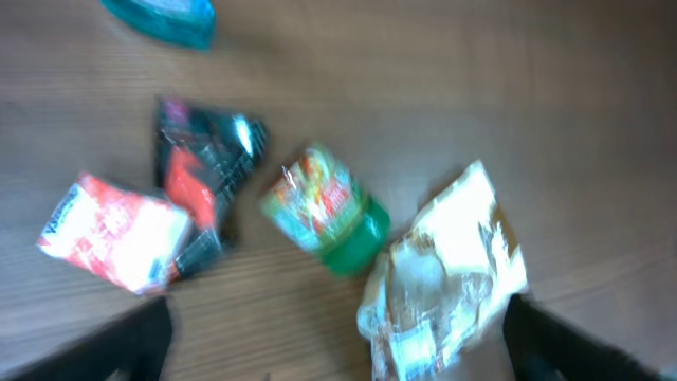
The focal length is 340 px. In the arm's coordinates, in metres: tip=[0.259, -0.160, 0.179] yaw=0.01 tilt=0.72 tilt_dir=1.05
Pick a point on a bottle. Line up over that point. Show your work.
Bottle: at (318, 205)
Where the gripper would land: (238, 267)
Offset right in the image ≈ 0.043 m
Offset up in the image ≈ 0.045 m
Image right, in the arm's axes = (cos(yaw), sin(yaw)) = (cos(0.01), sin(0.01)) = (1.000, 0.010)
Image up, in the arm's axes = (-sin(yaw), cos(yaw)) = (-0.010, 1.000)
Move = offset right * image right + offset up * image up = 0.043 * (1.000, 0.010) + 0.045 * (-0.010, 1.000) = (0.043, 0.045) m
New position = tip + move = (0.259, -0.160) + (0.043, 0.045) = (0.302, -0.115) m
Distance to move = sqrt(0.043^2 + 0.045^2) = 0.062 m
Lined up to begin with (within 0.02 m)? 0.062 >= 0.02, so no
